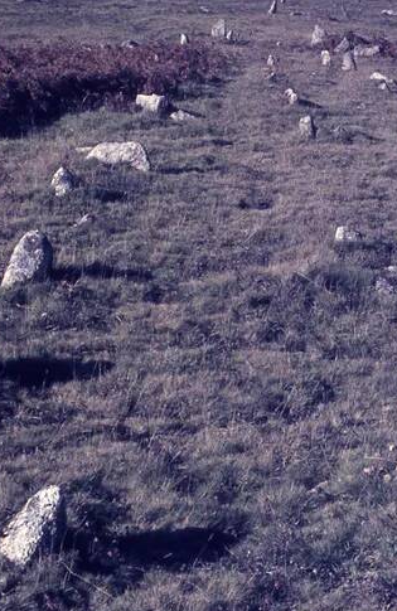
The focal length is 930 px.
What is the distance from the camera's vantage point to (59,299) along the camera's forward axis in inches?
357

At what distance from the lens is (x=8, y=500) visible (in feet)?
20.3

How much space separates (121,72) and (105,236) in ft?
27.9

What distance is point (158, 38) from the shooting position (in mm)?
25584

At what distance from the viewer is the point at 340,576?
5.68 m

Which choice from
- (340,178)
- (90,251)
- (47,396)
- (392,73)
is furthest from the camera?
(392,73)

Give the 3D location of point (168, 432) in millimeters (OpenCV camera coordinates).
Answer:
(-229, 967, 7116)

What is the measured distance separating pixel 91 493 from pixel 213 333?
2.65 metres

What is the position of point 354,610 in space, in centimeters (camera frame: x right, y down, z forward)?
(90, 175, 539)

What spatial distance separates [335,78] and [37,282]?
45.3 ft

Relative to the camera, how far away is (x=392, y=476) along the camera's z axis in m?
6.61

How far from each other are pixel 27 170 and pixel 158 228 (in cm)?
295

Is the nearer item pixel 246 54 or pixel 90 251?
pixel 90 251

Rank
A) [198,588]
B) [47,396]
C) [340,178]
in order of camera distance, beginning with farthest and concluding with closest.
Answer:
[340,178]
[47,396]
[198,588]

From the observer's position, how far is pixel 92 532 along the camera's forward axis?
5.95 m

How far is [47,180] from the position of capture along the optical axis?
12.5 meters

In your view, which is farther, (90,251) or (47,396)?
(90,251)

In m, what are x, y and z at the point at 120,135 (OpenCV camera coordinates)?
(-1.28, -2.80, 15.13)

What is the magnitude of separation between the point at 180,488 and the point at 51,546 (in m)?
1.12

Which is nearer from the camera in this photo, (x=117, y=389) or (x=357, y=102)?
(x=117, y=389)

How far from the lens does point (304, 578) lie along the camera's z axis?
222 inches

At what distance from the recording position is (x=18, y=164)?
13.4m

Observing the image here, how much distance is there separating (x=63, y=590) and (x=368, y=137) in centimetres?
1186
